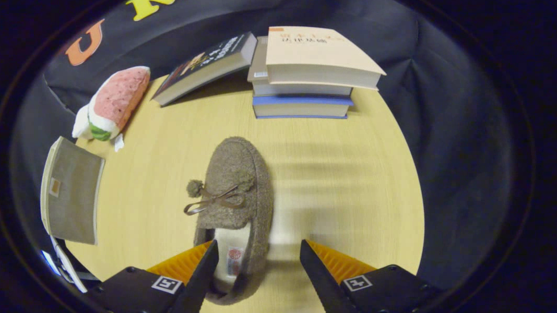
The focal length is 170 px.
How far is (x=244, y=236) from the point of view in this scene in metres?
0.173

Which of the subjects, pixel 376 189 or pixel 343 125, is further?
pixel 343 125

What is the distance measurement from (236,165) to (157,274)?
0.155m

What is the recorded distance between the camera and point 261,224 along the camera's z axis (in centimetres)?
16.3

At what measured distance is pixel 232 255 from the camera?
16.1cm

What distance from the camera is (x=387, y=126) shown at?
0.292 metres

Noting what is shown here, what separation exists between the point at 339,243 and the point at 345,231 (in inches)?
0.78

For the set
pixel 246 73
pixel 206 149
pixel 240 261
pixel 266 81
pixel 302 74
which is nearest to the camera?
pixel 240 261

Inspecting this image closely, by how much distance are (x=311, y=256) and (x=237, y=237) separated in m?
0.100

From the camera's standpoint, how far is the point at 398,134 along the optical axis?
0.283m

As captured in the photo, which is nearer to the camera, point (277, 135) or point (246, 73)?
point (277, 135)

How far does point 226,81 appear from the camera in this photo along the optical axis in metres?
0.372

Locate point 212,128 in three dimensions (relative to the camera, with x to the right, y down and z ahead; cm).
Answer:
(-12.1, -6.2, 29.1)

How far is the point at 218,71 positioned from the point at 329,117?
229mm

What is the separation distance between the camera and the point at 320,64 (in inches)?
7.33

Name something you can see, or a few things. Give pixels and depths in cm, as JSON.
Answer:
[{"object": "desk", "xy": [343, 188], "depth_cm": 22.6}]

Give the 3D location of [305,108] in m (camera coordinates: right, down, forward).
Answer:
(0.047, -0.094, 0.276)

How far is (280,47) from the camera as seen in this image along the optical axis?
0.701ft
